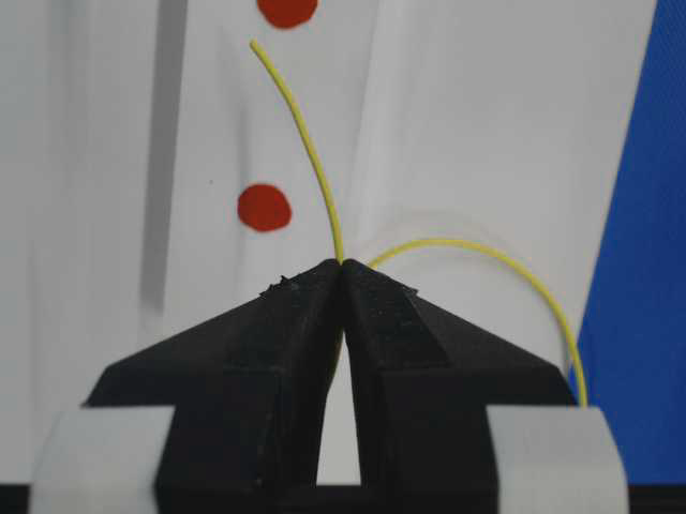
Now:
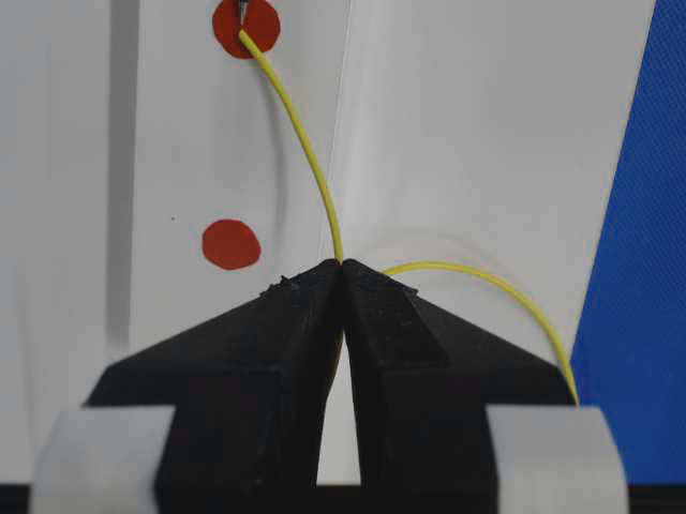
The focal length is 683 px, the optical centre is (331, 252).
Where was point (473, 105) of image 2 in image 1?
[491, 93]
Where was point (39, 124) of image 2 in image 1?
[89, 96]
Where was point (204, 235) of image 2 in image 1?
[239, 199]
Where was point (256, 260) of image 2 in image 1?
[288, 223]
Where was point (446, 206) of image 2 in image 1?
[464, 187]
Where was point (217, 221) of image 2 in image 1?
[251, 186]
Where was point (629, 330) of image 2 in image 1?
[634, 315]
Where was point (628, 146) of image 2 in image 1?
[635, 137]
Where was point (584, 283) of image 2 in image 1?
[592, 267]
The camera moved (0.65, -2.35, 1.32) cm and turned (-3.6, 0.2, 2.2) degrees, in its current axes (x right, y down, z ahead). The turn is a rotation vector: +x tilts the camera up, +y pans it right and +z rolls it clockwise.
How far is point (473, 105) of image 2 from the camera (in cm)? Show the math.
Match in image 1: (491, 93)
Lens distortion: small
With the camera's turn undone = (491, 93) rotated by (3.6, -0.2, -2.2) degrees = (484, 41)
Disparity in y = 41 - 105 = -64 px
Pixels from centre = 41 - 252 = -211 px
Depth = (focal length * move down - pixels from centre * move ahead) / disparity = (683 * (-2.35) - (-211) * 1.32) / (-64) = (-1605.05 - (-278.52)) / (-64) = -1326.53 / (-64) = 20.7 cm
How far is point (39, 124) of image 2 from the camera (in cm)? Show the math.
Match in image 1: (89, 96)
Lens distortion: small
With the camera's turn undone = (89, 96) rotated by (3.6, -0.2, -2.2) degrees = (76, 60)
Disparity in y = 60 - 124 = -64 px
Pixels from centre = 60 - 252 = -192 px
Depth = (focal length * move down - pixels from centre * move ahead) / disparity = (683 * (-2.35) - (-192) * 1.32) / (-64) = (-1605.05 - (-253.44)) / (-64) = -1351.61 / (-64) = 21.1 cm
